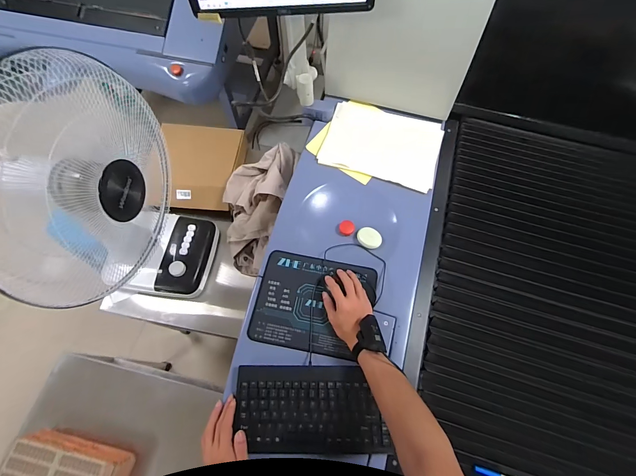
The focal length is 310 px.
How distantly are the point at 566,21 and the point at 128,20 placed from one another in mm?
1740

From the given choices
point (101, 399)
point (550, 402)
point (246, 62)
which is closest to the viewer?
point (550, 402)

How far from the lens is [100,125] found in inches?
26.25

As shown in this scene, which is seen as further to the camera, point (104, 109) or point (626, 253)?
point (626, 253)

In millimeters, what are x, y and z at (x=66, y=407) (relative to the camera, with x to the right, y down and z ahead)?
(-674, 456, 820)

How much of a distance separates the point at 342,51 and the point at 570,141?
705 mm

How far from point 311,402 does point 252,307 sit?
228 mm

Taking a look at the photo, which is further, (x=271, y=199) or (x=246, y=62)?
(x=246, y=62)

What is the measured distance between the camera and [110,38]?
1231mm

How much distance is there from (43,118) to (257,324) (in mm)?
575

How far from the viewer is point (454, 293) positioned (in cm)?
71.1

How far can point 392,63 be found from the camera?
0.824 meters

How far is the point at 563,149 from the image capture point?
2.941ft

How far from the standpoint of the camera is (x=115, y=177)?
606 millimetres

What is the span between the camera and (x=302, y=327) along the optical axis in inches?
25.80

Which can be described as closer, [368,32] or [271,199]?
[368,32]

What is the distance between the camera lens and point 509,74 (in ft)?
4.561

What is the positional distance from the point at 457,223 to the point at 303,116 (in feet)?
1.734

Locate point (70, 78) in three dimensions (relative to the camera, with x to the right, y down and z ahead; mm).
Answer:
(-463, -300, 573)

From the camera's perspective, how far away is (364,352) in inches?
22.37

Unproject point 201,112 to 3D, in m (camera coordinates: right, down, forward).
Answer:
(-0.898, -0.974, 2.362)

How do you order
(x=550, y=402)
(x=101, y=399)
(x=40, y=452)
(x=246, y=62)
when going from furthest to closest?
1. (x=246, y=62)
2. (x=101, y=399)
3. (x=40, y=452)
4. (x=550, y=402)

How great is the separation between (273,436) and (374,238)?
0.465m
